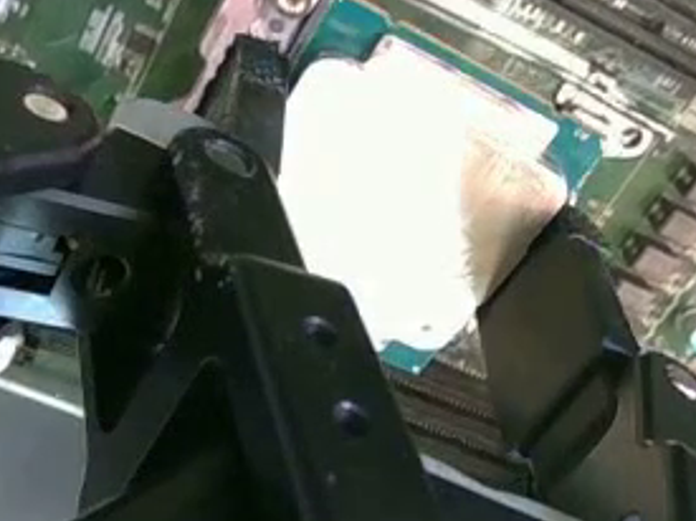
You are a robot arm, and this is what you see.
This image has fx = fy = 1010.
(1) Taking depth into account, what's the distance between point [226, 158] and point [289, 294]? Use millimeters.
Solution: 28mm
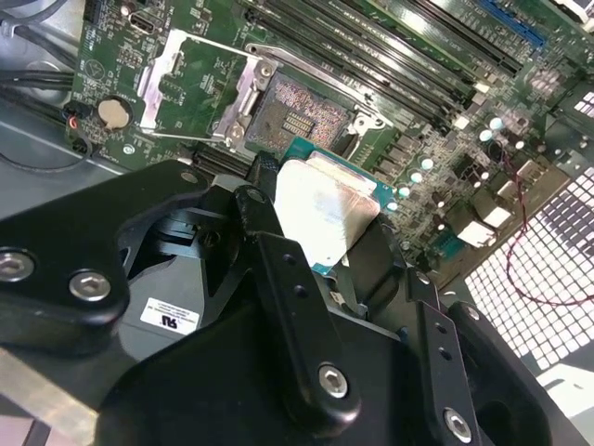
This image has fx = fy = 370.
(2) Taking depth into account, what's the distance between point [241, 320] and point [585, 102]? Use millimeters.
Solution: 254mm
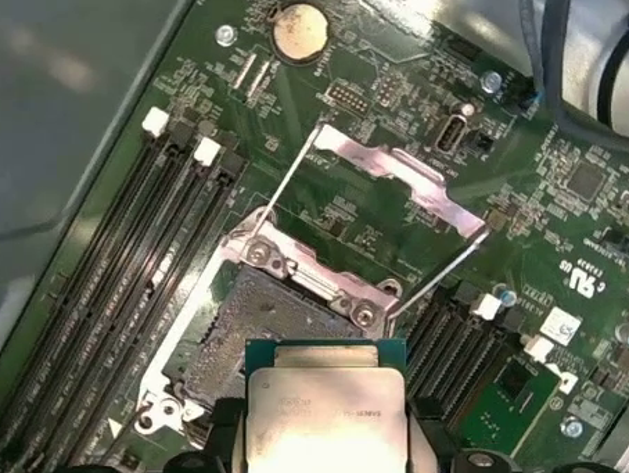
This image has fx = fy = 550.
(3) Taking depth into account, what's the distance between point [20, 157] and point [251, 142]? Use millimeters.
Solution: 84mm
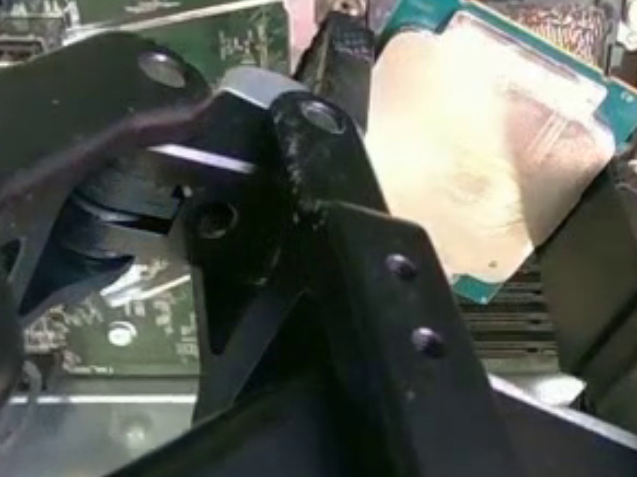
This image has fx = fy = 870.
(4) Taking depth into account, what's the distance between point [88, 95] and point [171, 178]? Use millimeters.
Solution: 14mm
